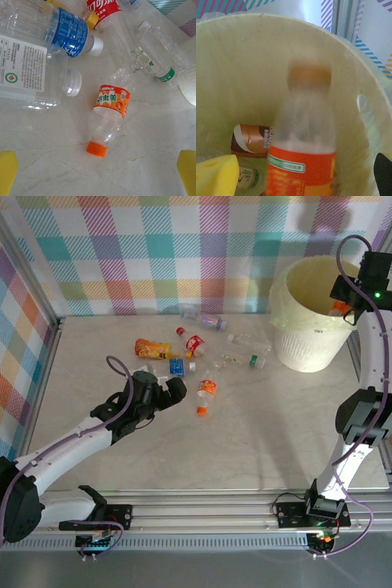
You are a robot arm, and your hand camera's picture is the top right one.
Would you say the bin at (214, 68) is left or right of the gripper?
left
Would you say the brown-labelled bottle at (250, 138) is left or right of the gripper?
left
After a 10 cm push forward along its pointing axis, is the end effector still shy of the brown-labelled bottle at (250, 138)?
yes
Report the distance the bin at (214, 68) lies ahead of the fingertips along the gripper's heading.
14.3 cm
